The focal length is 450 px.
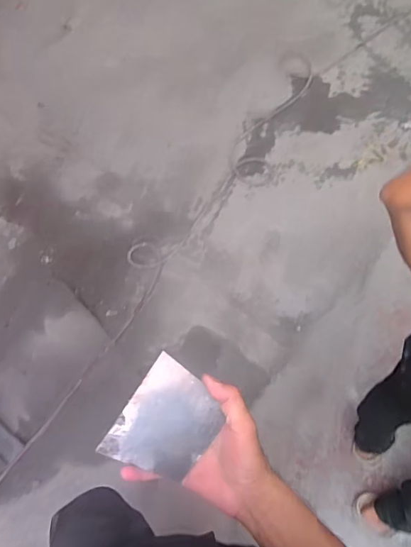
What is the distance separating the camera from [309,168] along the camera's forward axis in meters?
2.039

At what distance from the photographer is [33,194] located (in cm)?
196.4

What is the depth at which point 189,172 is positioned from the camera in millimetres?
2021

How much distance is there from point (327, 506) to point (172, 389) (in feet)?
3.386

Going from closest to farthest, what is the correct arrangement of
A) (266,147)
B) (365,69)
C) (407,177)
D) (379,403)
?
(407,177)
(379,403)
(266,147)
(365,69)

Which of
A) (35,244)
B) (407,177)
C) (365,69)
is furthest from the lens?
(365,69)

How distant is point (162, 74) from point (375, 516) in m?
2.128

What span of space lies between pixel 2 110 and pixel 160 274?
1.142m

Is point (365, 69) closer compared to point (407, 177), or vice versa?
point (407, 177)

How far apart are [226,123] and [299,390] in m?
1.286

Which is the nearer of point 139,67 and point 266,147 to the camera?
point 266,147

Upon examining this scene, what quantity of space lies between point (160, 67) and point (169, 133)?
0.462 meters

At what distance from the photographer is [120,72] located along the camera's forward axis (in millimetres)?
2337

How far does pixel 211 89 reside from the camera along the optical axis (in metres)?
2.251

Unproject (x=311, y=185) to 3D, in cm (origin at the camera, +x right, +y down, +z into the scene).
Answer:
(46.5, -38.7, 199.6)

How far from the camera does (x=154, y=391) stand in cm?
46.4

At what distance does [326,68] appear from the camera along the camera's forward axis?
2323 mm

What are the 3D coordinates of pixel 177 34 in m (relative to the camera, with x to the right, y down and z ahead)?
(-0.149, -1.288, 2.438)

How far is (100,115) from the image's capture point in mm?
2176

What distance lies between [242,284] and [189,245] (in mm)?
277

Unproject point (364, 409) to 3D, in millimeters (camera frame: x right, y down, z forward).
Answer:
(423, 363, 1207)

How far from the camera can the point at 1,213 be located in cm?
191.7

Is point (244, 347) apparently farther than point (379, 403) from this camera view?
Yes
